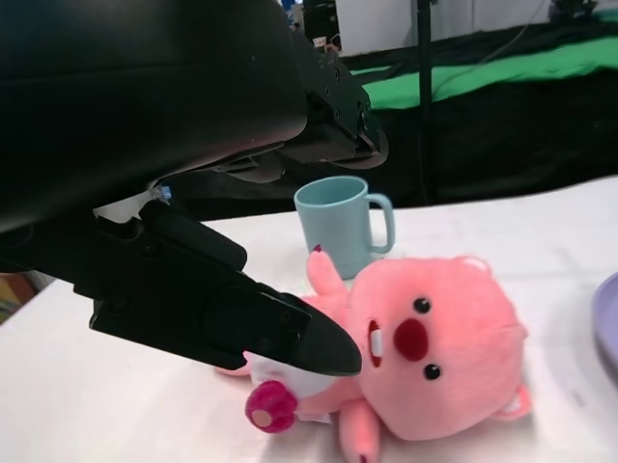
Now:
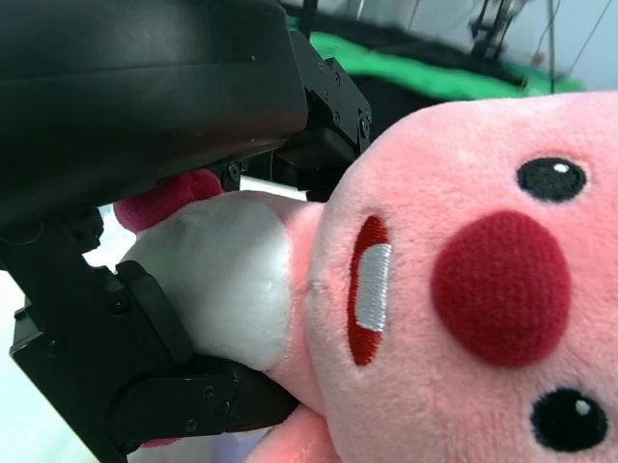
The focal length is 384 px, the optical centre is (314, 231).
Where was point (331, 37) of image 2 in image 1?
[436, 68]
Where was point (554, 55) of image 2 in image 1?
out of view
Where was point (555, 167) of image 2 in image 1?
moved
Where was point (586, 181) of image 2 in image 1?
moved
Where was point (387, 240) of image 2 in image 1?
moved
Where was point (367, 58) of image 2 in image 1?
[480, 72]
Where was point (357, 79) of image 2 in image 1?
[481, 93]
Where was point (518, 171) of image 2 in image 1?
moved
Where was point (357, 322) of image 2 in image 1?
moved
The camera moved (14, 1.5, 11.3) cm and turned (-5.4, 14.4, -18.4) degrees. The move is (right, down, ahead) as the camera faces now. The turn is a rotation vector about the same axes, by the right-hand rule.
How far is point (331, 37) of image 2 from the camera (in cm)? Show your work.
Same point in image 1: (436, 68)
Lens distortion: small
Without the rotation = (436, 68) rotated by (5.4, -14.4, 18.4) degrees = (389, 67)
Disparity in x = 389 - 331 = 58 px
Pixels from centre = 389 - 314 = 75 px
Depth = (focal length · move right - pixels from centre · move ahead) / disparity = (384 · 14 - 75 · 11.3) / 58 = (5376 - 847.5) / 58 = 4528.5 / 58 = 78.1 cm
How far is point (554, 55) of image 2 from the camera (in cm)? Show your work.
Same point in image 1: out of view, so can't triangulate
Estimated depth ≈ 140.3 cm
